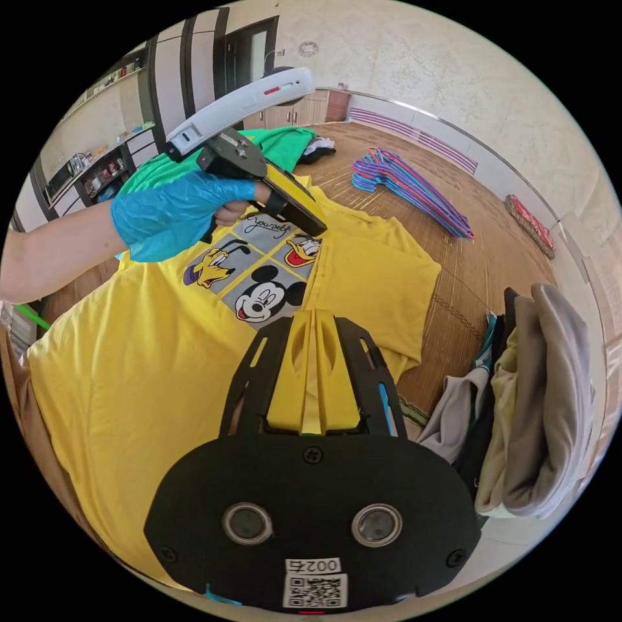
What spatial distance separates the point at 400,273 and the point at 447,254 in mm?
188

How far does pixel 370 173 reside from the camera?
32.0cm

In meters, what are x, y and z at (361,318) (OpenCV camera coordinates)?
(0.060, 0.004, 0.220)

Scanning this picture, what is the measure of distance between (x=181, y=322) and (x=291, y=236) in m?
0.20

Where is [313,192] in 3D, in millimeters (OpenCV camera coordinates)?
(2, -254, 329)

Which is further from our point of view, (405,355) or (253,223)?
(253,223)

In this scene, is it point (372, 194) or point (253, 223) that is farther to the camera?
point (372, 194)

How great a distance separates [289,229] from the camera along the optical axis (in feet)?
0.89

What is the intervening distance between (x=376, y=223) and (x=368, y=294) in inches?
6.58

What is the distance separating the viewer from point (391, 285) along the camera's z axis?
245 millimetres

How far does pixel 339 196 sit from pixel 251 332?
0.35 metres

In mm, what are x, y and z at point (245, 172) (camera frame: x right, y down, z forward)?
(-54, -115, 114)

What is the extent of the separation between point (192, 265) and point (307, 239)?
0.584ft

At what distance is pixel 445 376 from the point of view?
0.678ft

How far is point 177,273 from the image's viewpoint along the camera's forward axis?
220mm

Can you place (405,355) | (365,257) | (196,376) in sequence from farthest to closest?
(365,257)
(405,355)
(196,376)

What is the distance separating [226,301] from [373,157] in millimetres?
606

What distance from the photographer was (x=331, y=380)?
2.90 inches

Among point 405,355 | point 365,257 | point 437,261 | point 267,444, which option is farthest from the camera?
point 437,261

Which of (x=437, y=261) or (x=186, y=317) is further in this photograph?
(x=437, y=261)

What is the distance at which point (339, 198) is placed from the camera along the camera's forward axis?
0.35 meters

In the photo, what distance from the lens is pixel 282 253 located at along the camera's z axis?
250 millimetres

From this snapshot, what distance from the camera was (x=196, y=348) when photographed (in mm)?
190
